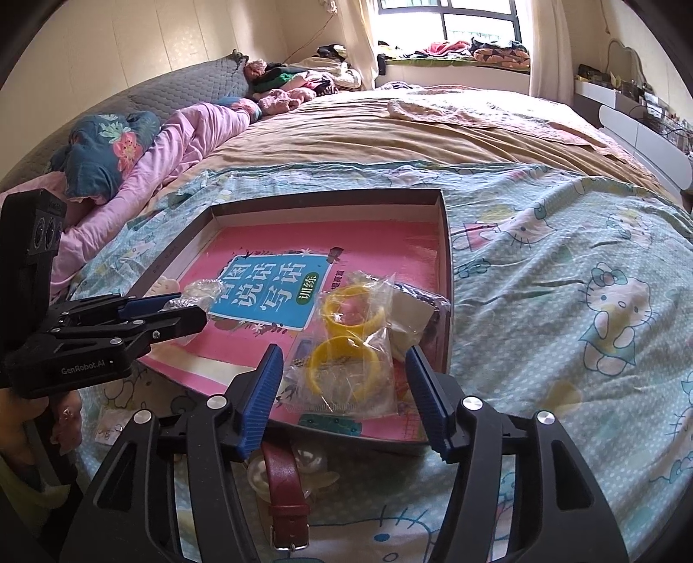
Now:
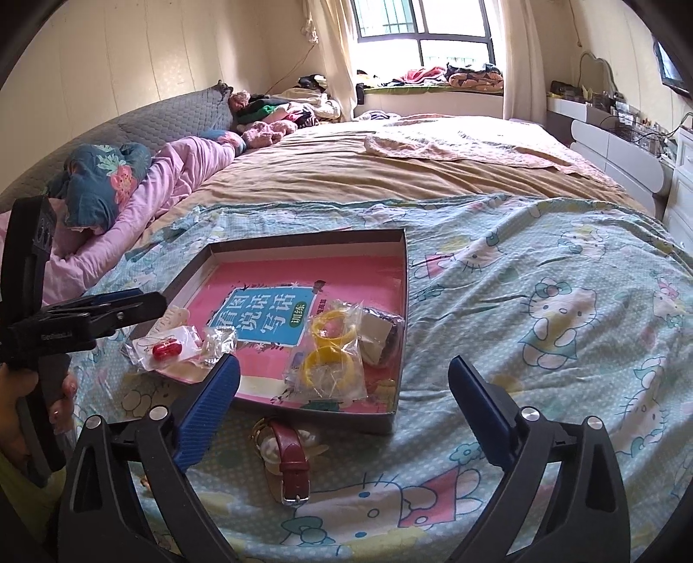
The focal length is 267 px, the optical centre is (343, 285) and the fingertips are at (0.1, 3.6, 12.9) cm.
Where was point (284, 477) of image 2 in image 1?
[275, 521]
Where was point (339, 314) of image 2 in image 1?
[361, 290]
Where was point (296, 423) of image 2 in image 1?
[295, 439]
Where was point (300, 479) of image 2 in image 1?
[296, 526]
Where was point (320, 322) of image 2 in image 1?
[335, 301]
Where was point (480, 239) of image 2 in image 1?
[526, 209]
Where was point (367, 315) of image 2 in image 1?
[399, 293]
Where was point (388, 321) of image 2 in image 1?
[428, 303]
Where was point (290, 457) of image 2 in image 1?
[284, 499]
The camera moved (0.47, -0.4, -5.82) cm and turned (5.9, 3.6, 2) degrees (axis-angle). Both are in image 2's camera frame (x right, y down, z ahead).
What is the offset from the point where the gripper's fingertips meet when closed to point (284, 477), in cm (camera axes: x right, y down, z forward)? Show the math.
Match in image 1: (275, 521)
Lens distortion: too large to triangulate
Estimated depth ≈ 11.9 cm
Right of the camera ≈ -3.4 cm
Down from the camera ≈ 10.9 cm
From the fingertips = (right, down, depth) - fingertips = (-3.4, 10.9, 11.9) - (0.1, 3.6, 12.9) = (-3.5, 7.3, -1.0) cm
Would the fingertips close on that exact spot? no
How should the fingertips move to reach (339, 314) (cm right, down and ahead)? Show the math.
Match in image 1: (361, 290)
Lens distortion: small
Without the rotation = (361, 290) rotated by (-5.9, -3.6, -2) degrees = (345, 317)
Shift in x = 345 - 339 = 6 px, too small to triangulate
Estimated depth ≈ 21.1 cm
Right of the camera = (x - centre x) · depth / focal length = (339 - 343) · 21.1 / 267 = -0.3 cm
Down from the camera = (y - centre y) · depth / focal length = (314 - 285) · 21.1 / 267 = 2.3 cm
From the fingertips = (right, down, depth) - fingertips = (-0.3, 2.3, 21.1) - (0.1, 3.6, 12.9) = (-0.4, -1.3, 8.2) cm
Would the fingertips close on that exact spot? no
